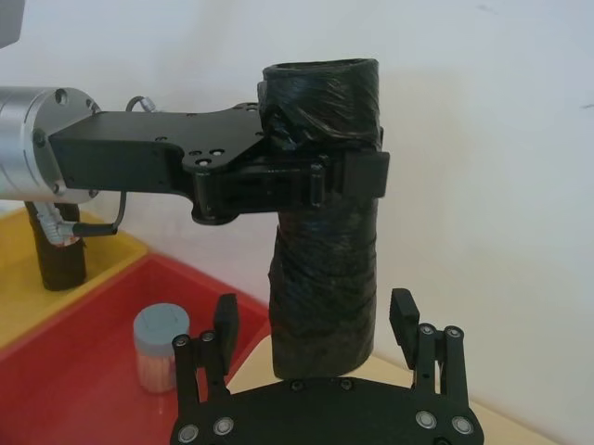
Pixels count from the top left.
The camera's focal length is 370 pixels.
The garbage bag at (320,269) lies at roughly 169 mm from the camera.
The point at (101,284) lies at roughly 378 mm from the camera.
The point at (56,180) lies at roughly 163 mm from the camera.
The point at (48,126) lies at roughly 154 mm from the camera.
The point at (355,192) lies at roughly 151 mm from the camera.
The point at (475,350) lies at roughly 329 mm from the camera.
